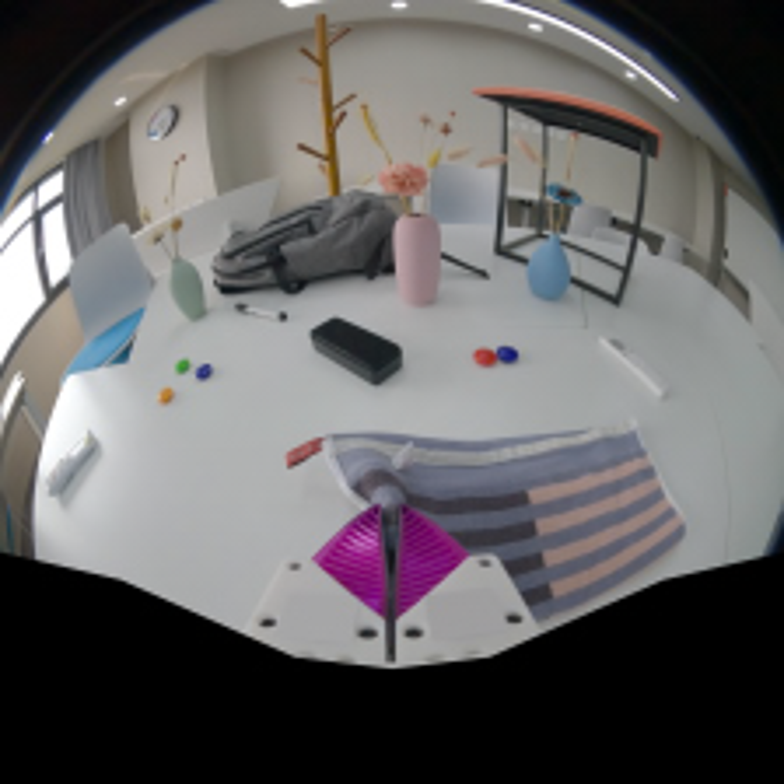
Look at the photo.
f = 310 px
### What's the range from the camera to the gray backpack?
Around 21.5 in

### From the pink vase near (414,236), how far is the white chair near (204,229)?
Around 54.6 in

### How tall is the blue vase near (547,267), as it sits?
Around 4.6 in

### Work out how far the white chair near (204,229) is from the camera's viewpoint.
Around 46.5 in

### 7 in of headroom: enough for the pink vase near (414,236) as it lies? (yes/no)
Yes

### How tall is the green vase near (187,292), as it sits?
Around 5.1 in

